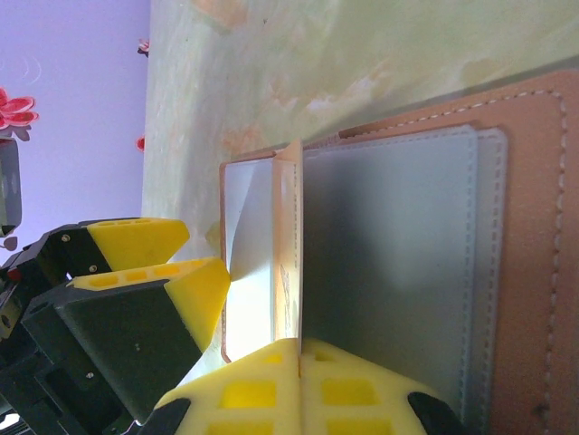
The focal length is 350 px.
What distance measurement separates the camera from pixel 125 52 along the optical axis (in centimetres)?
63.4

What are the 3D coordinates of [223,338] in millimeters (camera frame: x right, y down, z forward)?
(-37, 66, 193)

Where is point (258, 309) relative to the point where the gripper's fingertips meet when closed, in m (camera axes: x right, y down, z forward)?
(-0.016, 0.001, 0.053)

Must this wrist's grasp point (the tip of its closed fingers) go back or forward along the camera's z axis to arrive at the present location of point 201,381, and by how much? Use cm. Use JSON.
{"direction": "back", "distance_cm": 2.3}

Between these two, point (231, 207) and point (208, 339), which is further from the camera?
point (231, 207)

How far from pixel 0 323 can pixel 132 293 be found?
0.061m

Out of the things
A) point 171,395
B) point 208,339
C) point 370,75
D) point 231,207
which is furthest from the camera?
point 231,207

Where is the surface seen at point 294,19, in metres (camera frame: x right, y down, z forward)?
(0.001, -0.079, 0.139)

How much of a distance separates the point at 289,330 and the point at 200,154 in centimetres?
18.6

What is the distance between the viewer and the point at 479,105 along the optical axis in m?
0.070

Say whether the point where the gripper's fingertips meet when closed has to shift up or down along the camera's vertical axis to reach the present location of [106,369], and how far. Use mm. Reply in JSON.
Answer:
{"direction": "down", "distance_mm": 19}

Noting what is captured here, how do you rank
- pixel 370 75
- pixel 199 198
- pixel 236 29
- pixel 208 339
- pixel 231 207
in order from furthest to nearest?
pixel 199 198
pixel 236 29
pixel 231 207
pixel 208 339
pixel 370 75

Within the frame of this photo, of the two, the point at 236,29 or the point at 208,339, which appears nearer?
the point at 208,339

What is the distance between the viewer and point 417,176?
0.272ft

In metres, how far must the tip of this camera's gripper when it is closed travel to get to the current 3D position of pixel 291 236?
0.035

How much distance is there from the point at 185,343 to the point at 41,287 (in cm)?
9.4

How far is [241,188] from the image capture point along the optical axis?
159mm

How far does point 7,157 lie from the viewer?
0.570 ft

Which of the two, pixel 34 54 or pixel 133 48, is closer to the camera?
pixel 34 54

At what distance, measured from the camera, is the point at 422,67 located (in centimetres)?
8.3

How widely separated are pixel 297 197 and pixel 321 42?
0.192 ft

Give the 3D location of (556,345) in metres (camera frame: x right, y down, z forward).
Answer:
(0.043, 0.021, 0.057)

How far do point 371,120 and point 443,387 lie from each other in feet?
0.224

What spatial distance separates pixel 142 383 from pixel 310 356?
8.8 centimetres

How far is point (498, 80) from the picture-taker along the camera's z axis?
0.067m

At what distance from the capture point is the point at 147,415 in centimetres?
13.6

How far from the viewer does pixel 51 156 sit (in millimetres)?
592
